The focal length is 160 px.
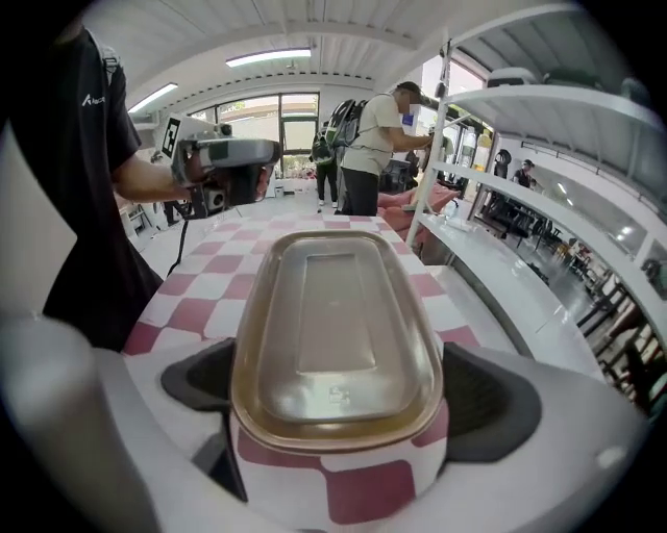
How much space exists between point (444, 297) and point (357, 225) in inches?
13.62

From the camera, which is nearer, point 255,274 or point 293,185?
point 255,274

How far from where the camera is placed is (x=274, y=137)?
349.1cm

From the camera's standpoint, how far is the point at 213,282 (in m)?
0.27

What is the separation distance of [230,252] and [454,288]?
161.4 centimetres

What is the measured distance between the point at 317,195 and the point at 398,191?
2485 millimetres

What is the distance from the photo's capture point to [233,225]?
19.32 inches

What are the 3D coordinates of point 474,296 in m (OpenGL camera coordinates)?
(1.268, -0.285, -1.139)

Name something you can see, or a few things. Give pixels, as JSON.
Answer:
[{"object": "container", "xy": [334, 323]}]

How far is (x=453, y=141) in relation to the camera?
3727 millimetres

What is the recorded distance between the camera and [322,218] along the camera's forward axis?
562 millimetres

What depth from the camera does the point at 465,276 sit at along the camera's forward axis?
4.288ft

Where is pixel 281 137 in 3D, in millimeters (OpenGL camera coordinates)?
(-1482, 3542, -3548)

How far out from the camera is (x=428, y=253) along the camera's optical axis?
1722 millimetres

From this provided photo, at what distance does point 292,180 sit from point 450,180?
4.92 metres

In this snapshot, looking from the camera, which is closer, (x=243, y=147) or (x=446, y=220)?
(x=243, y=147)

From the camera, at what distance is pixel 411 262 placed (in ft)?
1.20

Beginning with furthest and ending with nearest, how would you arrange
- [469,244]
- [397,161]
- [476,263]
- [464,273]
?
1. [397,161]
2. [464,273]
3. [469,244]
4. [476,263]
